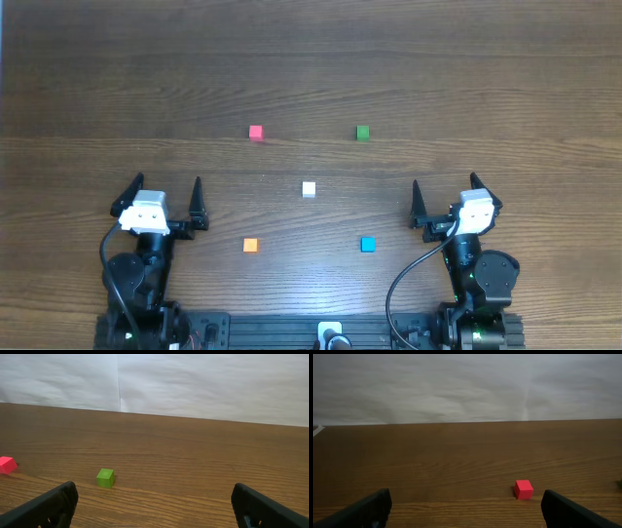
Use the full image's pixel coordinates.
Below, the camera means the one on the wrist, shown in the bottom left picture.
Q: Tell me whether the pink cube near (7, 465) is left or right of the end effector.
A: I'd say left.
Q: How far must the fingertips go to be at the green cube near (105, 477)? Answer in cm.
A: The fingertips are 22.7 centimeters from the green cube near (105, 477).
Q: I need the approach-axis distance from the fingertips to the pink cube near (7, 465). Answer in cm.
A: Roughly 20.0 centimeters ahead of the tips.
